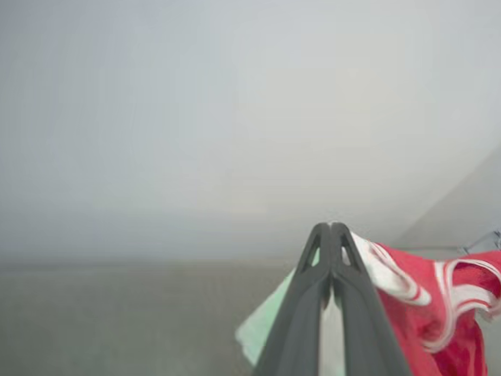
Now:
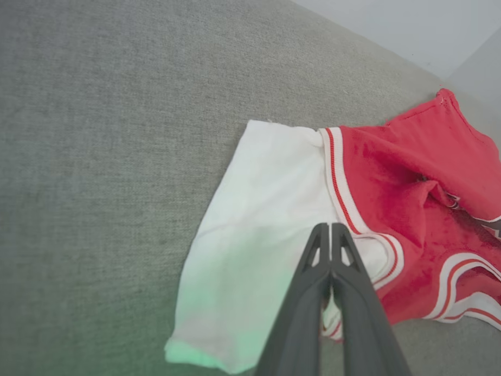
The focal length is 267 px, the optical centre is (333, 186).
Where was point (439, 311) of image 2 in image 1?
out of view
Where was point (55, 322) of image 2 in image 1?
out of view
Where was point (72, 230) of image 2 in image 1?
out of view
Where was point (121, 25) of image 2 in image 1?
out of view
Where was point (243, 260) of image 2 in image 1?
out of view
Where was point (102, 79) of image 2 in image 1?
out of view
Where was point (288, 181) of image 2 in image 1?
out of view
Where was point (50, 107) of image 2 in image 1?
out of view
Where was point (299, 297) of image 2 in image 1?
on the gripper
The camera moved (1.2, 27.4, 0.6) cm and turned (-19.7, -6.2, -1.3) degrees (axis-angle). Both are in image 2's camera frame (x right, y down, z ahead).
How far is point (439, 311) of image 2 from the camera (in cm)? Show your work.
Match in image 1: out of view, so can't triangulate
Depth by eye ≈ 16.7 cm
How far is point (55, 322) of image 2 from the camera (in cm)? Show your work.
Match in image 1: out of view, so can't triangulate
Depth by eye ≈ 8.9 cm
